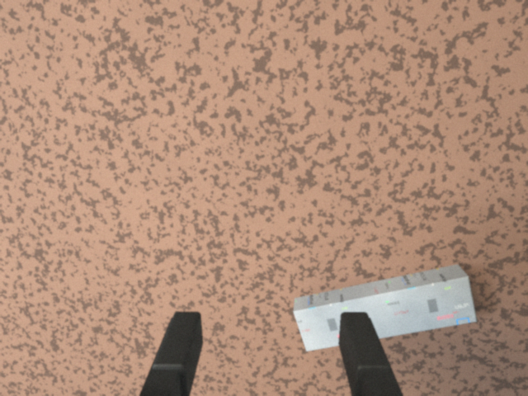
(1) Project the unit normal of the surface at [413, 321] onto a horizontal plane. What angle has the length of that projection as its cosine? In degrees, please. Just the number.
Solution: 90
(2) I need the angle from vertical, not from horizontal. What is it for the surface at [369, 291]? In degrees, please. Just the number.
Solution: 0
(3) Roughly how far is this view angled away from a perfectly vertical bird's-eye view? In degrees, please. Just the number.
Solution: 18
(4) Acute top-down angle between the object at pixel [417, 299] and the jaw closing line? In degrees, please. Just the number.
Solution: 17
